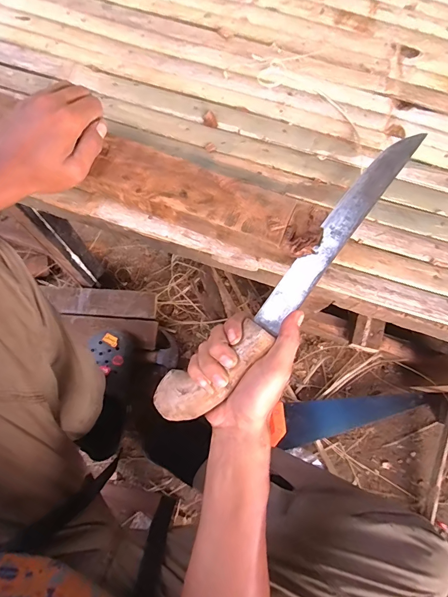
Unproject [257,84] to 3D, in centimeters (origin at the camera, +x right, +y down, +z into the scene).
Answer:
(4.0, -26.2, 44.2)

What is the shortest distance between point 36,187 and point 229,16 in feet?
1.156

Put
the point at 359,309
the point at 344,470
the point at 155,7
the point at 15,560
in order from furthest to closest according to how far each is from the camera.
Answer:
the point at 344,470, the point at 155,7, the point at 359,309, the point at 15,560

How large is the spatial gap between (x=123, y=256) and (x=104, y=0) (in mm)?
492

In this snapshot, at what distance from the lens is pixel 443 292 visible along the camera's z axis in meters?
0.385

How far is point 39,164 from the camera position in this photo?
32.9 cm

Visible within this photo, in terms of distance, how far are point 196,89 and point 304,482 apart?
59.1cm

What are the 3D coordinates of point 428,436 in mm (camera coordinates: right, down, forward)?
(436, 296, 755)

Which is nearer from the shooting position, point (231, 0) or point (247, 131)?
point (247, 131)

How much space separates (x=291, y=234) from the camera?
35.0 centimetres

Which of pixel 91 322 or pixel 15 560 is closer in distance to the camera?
pixel 15 560

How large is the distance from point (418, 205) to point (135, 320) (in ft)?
1.833

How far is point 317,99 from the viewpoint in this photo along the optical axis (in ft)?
1.456

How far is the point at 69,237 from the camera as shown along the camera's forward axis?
0.623 m

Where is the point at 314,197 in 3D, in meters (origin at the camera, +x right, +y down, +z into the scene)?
(0.103, -0.115, 0.409)

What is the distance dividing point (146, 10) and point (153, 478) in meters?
0.799

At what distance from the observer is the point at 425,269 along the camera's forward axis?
1.278ft

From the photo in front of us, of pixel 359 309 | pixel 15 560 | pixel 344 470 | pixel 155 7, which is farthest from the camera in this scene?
pixel 344 470

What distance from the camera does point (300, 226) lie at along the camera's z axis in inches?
13.94

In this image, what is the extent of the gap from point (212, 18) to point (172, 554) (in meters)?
0.697

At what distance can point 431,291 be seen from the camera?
15.20 inches

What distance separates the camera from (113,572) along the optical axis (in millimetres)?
388

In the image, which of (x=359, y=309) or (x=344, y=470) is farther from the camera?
(x=344, y=470)
